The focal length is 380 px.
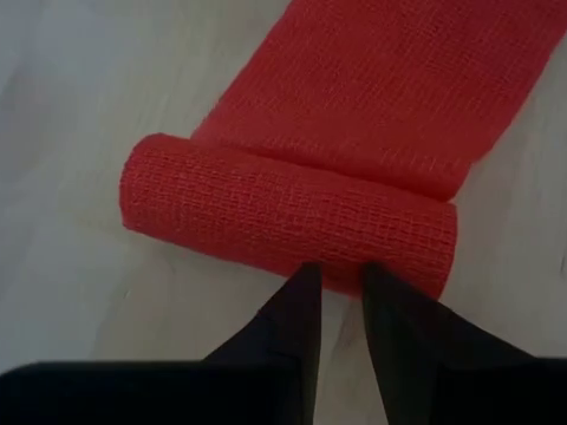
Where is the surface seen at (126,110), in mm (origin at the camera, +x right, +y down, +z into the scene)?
(-63, -41, 158)

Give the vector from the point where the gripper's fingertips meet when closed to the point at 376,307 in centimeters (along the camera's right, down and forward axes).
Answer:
(0.5, 0.2, -2.2)

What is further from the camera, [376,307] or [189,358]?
[189,358]

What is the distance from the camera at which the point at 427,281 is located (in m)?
0.103

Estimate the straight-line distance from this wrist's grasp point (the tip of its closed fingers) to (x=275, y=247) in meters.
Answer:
0.021

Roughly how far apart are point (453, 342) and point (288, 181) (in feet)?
0.214

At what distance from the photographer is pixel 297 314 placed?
74 mm

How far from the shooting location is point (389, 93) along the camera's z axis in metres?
0.136

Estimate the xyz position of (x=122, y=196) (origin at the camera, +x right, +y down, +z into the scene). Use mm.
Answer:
(-48, -5, 118)

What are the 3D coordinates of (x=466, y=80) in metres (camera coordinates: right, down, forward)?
(0.066, -0.048, 0.135)

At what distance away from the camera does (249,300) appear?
136mm

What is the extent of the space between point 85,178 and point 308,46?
4.00 inches

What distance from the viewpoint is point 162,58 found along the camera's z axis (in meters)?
0.160

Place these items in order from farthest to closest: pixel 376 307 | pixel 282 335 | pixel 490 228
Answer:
pixel 490 228
pixel 376 307
pixel 282 335

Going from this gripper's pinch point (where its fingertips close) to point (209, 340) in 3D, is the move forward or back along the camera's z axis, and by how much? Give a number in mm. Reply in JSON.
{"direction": "forward", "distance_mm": 27}

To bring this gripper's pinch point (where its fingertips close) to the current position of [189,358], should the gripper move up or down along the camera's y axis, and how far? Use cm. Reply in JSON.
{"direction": "down", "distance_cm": 3.1}

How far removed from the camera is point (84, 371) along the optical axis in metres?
0.036

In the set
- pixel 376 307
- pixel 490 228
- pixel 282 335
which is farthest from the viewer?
pixel 490 228

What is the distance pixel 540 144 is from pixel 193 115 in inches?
5.09

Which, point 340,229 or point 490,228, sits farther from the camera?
point 490,228

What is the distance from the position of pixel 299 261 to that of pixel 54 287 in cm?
10.1

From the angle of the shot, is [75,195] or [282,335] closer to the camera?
[282,335]

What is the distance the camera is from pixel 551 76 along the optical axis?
0.133 metres

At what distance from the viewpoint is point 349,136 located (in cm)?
13.1

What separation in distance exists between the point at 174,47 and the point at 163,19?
15 mm

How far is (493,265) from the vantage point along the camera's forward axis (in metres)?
0.125
